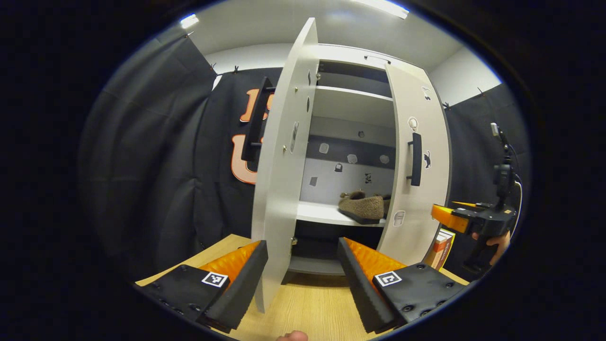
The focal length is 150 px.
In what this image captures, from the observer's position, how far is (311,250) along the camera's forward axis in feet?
1.62

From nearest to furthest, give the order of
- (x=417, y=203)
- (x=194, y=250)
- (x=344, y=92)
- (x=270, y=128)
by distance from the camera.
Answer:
(x=270, y=128)
(x=417, y=203)
(x=344, y=92)
(x=194, y=250)

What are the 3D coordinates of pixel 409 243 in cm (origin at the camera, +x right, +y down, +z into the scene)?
(31.6, 23.6, 31.9)

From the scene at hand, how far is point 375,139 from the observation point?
2.167ft

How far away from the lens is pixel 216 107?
0.80m

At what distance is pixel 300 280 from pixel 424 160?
603 mm

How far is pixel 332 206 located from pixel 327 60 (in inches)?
27.66

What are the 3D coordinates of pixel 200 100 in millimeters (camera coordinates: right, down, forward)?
(-647, -517, 684)

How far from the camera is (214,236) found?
32.05 inches

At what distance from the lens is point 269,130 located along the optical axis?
0.17 m

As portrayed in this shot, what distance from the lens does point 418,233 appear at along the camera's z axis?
31.8cm

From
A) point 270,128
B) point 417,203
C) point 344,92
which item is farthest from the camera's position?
point 344,92

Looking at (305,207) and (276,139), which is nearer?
(276,139)

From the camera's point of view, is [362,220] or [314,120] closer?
[362,220]

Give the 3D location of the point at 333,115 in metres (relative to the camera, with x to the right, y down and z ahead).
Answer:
(0.146, -0.311, 0.663)

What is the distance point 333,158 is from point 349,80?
0.45 meters

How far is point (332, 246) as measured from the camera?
0.54 m

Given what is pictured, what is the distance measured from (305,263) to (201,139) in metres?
0.88

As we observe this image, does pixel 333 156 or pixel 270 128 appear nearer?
pixel 270 128

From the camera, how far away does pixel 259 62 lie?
911mm

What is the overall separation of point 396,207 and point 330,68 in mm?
662

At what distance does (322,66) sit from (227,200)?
0.99 meters

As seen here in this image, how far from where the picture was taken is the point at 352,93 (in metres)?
0.45
